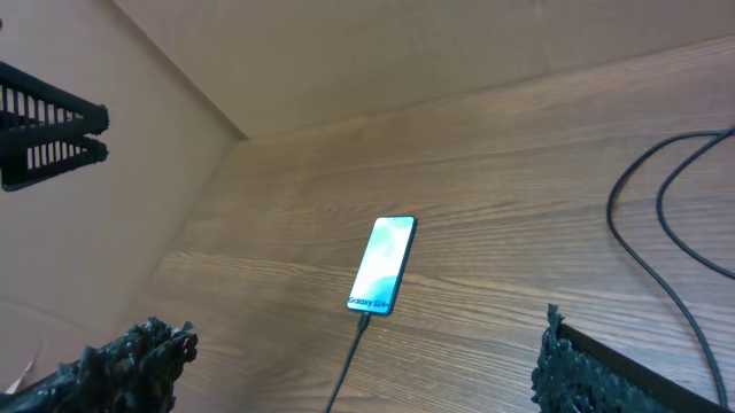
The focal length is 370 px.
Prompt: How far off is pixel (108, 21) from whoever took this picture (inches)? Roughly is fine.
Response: 34

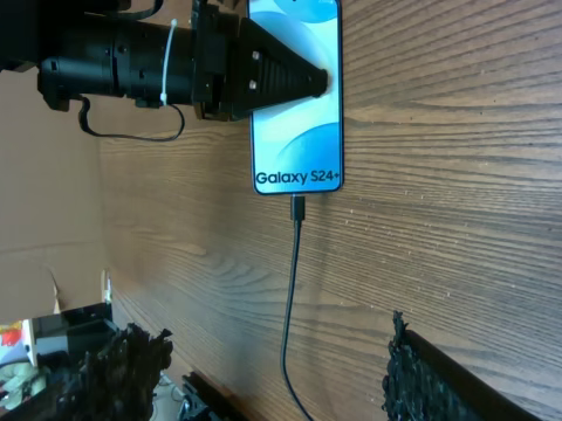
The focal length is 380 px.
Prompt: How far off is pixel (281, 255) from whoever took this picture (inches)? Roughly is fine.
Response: 16

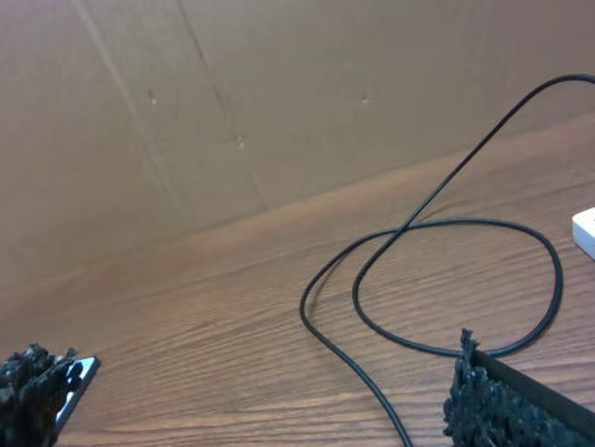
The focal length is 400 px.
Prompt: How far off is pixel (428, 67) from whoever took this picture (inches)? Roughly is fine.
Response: 22

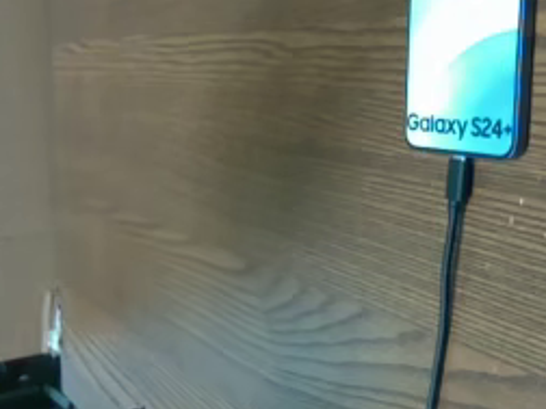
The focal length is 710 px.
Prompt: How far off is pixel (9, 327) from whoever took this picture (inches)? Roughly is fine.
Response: 36

